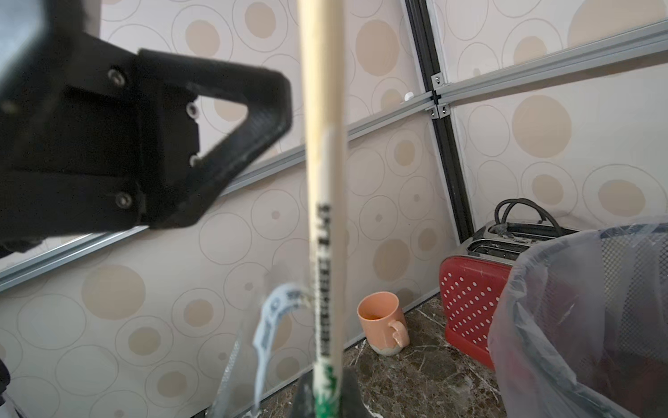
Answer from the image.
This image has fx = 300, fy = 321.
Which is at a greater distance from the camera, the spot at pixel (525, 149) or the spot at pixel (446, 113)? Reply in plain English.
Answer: Between the spot at pixel (525, 149) and the spot at pixel (446, 113), the object deeper in the scene is the spot at pixel (446, 113).
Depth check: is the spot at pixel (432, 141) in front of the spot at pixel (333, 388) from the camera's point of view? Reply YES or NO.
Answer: NO
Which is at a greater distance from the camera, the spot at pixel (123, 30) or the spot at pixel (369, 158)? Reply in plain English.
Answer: Of the pair the spot at pixel (123, 30) and the spot at pixel (369, 158), the one farther out is the spot at pixel (369, 158).
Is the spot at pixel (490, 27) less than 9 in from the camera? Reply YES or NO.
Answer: NO
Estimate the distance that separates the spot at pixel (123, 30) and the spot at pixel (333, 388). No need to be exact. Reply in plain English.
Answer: The segment joining the spot at pixel (123, 30) and the spot at pixel (333, 388) has a length of 25 in.
